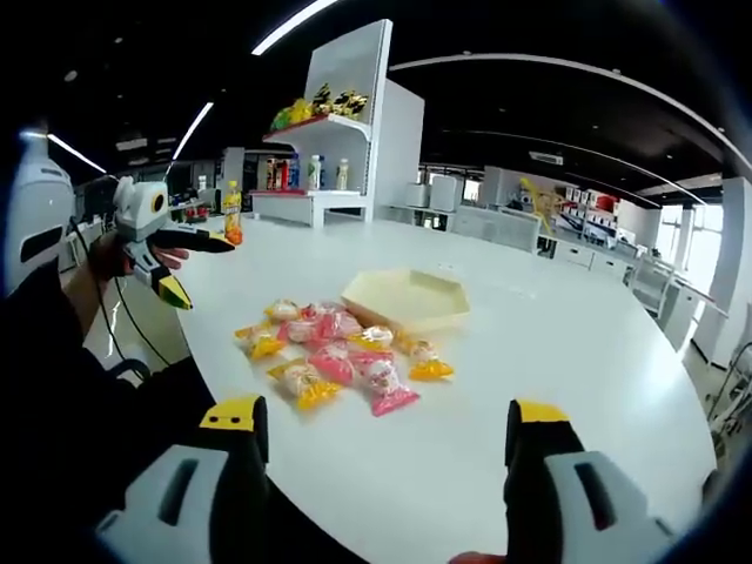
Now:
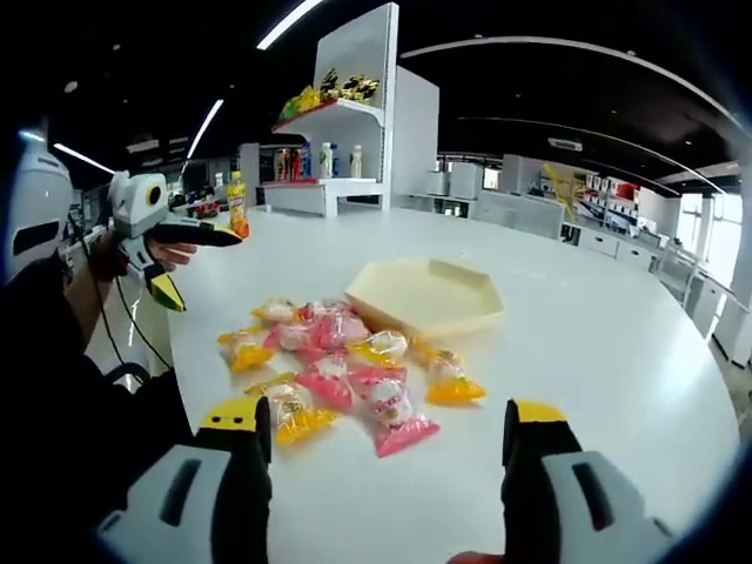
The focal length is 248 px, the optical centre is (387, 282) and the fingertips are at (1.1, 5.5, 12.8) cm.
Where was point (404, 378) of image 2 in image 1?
[392, 360]
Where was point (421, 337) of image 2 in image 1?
[403, 331]
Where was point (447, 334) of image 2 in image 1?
[424, 328]
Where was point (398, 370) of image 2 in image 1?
[387, 354]
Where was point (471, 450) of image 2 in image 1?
[444, 412]
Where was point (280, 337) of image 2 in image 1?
[289, 331]
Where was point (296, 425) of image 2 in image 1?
[313, 392]
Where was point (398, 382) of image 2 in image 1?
[388, 362]
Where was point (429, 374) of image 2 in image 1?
[410, 358]
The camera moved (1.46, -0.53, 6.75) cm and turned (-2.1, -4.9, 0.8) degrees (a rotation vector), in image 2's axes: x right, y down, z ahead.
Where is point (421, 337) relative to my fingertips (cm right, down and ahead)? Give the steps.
Match in image 1: (403, 331)
Lens distortion: too large to triangulate
Estimated depth ~ 24.0 cm
Right of the camera ~ 3.4 cm
Down from the camera ~ 5.5 cm
From the fingertips = (right, down, depth) - fingertips = (3.4, 5.5, 24.0) - (1.1, 5.5, 12.8) = (2.3, 0.0, 11.2) cm
Between the fingers? no
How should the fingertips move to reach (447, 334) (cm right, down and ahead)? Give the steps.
Match in image 1: (424, 328)
Lens distortion: too large to triangulate
Estimated depth ~ 25.2 cm
Right of the camera ~ 6.3 cm
Down from the camera ~ 5.5 cm
From the fingertips = (right, down, depth) - fingertips = (6.3, 5.5, 25.2) - (1.1, 5.5, 12.8) = (5.2, 0.0, 12.4) cm
Between the fingers? no
